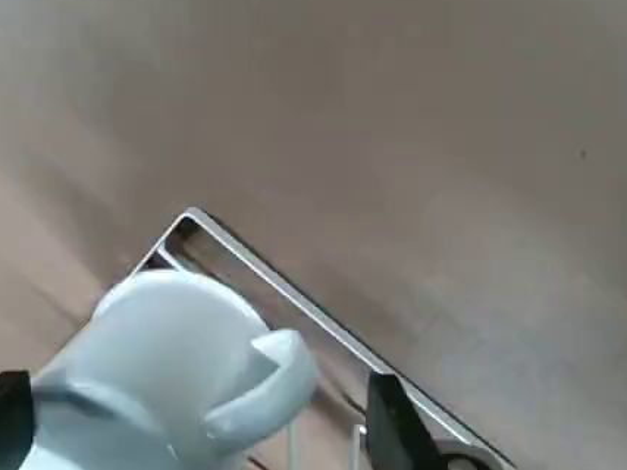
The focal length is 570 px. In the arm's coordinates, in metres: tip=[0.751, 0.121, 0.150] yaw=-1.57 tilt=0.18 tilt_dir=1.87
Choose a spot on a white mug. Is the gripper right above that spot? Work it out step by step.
White mug: pixel (150, 389)
Where the gripper would land: (202, 382)
Gap right in the image ≈ -0.011 m
Gap up in the image ≈ 0.003 m
Image right, in the arm's axes = (cos(yaw), sin(yaw)) = (cos(-1.57), sin(-1.57)) = (0.001, -1.000)
Image up, in the arm's axes = (-sin(yaw), cos(yaw)) = (1.000, 0.001)
Move = gap right × image right + gap up × image up = -0.011 × (0.001, -1.000) + 0.003 × (1.000, 0.001) = (0.003, 0.011) m
New position = tip + move = (0.751, 0.121) + (0.003, 0.011) = (0.754, 0.132) m
Distance to move = √(0.003² + 0.011²) = 0.011 m
Lined up (within 0.02 m)? 0.011 < 0.02, so yes
